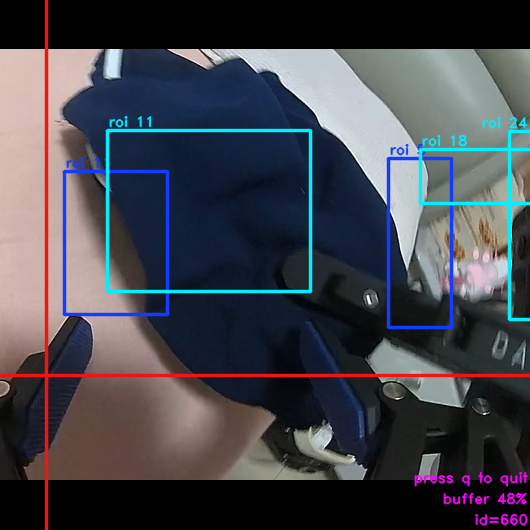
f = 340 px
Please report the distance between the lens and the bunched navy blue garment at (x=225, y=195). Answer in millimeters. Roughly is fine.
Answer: 167
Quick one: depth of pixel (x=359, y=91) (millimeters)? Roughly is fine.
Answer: 589
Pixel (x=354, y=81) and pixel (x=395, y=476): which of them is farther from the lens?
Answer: pixel (x=354, y=81)
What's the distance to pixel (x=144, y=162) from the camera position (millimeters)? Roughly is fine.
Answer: 157
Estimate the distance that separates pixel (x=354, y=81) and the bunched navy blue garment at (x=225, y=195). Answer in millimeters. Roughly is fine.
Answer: 592
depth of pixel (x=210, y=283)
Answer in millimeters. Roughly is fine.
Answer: 160
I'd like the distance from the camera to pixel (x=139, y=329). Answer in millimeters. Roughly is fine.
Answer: 173
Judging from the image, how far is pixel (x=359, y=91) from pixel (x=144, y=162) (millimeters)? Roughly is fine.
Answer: 582
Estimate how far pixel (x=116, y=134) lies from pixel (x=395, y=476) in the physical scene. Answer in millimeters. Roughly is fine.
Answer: 184
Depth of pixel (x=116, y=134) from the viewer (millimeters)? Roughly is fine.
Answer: 155
